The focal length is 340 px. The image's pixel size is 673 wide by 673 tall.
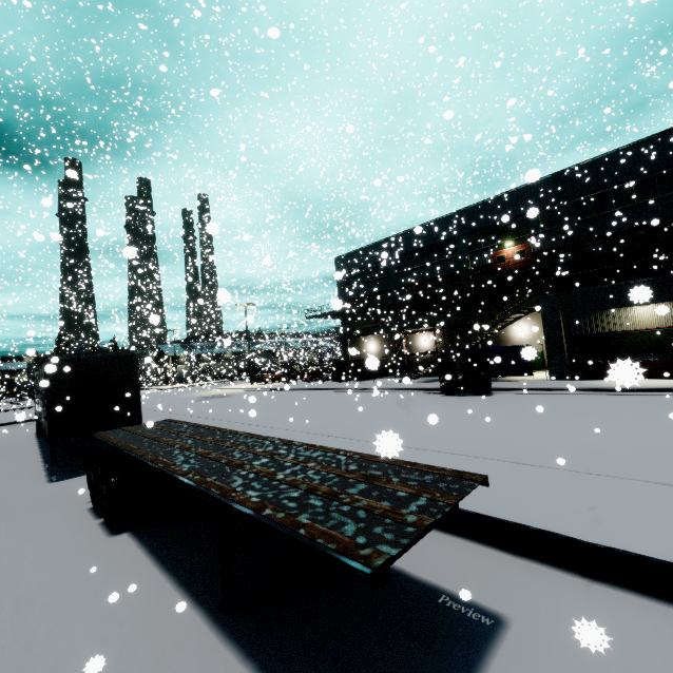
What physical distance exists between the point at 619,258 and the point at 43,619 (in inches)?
1249

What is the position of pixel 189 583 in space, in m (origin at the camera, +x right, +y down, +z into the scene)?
(-2.16, 3.63, 4.95)

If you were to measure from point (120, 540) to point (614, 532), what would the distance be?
8153 mm

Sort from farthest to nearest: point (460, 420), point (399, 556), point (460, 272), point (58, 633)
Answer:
point (460, 272), point (460, 420), point (58, 633), point (399, 556)

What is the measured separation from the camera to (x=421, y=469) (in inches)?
165

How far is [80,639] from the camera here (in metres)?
4.10

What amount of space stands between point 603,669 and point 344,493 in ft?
9.20

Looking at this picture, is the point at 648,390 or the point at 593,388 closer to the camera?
the point at 648,390

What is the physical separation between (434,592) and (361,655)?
126 cm

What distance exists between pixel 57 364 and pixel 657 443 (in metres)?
17.3

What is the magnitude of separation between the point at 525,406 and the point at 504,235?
780 inches

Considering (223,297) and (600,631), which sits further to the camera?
(223,297)

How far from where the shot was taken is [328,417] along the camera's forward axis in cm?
1618

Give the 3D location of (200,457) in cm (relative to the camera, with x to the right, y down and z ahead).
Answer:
(-235, 210, 585)

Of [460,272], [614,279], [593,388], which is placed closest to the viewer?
[593,388]

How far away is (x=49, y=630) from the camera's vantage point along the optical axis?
4292 millimetres

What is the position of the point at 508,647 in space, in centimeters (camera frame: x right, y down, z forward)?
(175, 315, 342)

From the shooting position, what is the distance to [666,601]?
3.79 metres

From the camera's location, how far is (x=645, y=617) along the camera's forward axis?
3628 mm

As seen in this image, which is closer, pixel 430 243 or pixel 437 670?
pixel 437 670

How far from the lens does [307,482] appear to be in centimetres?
414

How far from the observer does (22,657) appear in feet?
12.7

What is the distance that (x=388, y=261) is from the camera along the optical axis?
3704 cm
